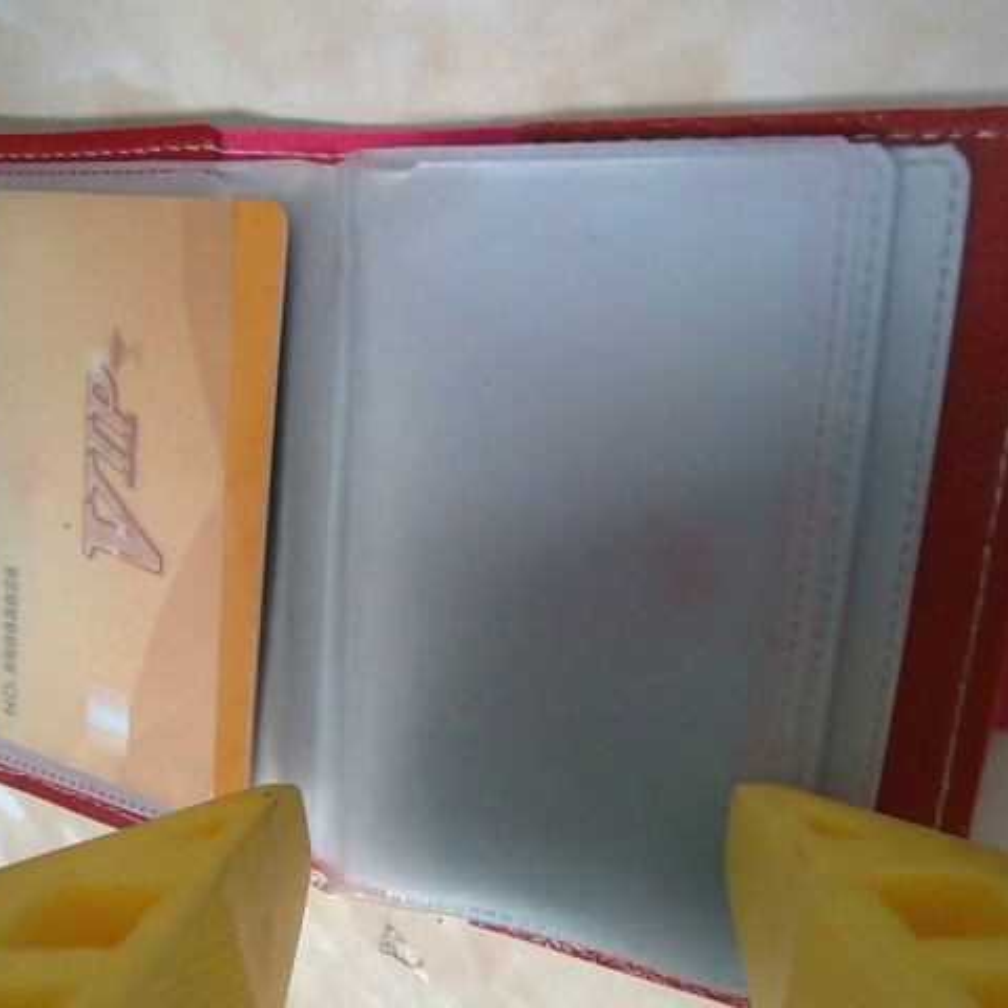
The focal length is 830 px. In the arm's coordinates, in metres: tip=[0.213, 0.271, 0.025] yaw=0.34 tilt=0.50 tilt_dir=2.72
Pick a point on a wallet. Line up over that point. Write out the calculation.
Wallet: at (641, 513)
Where the gripper would land: (545, 791)
Offset right in the image ~ 0.011 m
Offset up in the image ~ 0.034 m
Image right, in the arm's axes = (cos(yaw), sin(yaw)) = (cos(0.34), sin(0.34)) = (0.943, 0.333)
Image up, in the arm's axes = (-sin(yaw), cos(yaw)) = (-0.333, 0.943)
Move = offset right * image right + offset up * image up = 0.011 * (0.943, 0.333) + 0.034 * (-0.333, 0.943) = (-0.001, 0.036) m
Goal = tip + move = (0.213, 0.271) + (-0.001, 0.036) = (0.212, 0.307) m
Length of the move = sqrt((-0.001)**2 + 0.036**2) = 0.036 m
Lined up already (within 0.02 m)? 0.036 >= 0.02, so no
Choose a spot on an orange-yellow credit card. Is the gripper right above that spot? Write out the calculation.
Orange-yellow credit card: at (131, 309)
Where the gripper would land: (545, 791)
Offset right in the image ~ -0.059 m
Offset up in the image ~ 0.060 m
Image right, in the arm's axes = (cos(yaw), sin(yaw)) = (cos(0.34), sin(0.34)) = (0.943, 0.333)
Image up, in the arm's axes = (-sin(yaw), cos(yaw)) = (-0.333, 0.943)
Move = offset right * image right + offset up * image up = -0.059 * (0.943, 0.333) + 0.060 * (-0.333, 0.943) = (-0.076, 0.037) m
Goal = tip + move = (0.213, 0.271) + (-0.076, 0.037) = (0.137, 0.308) m
Length of the move = sqrt((-0.076)**2 + 0.037**2) = 0.085 m
Lined up (within 0.02 m)? 0.085 >= 0.02, so no
